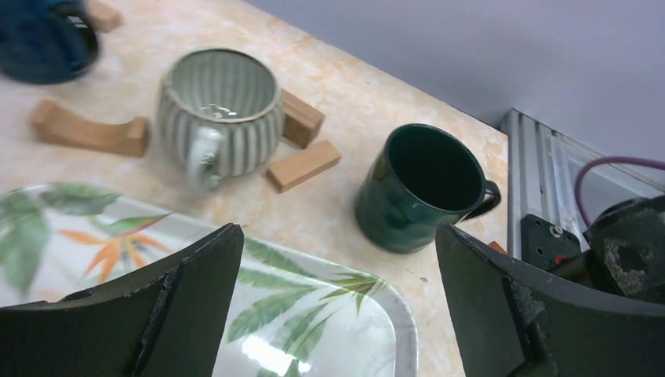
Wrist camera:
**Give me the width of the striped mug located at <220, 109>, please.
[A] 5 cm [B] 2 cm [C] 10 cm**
C

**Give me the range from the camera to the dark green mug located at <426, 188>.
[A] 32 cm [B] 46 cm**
A

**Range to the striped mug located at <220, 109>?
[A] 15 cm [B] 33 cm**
B

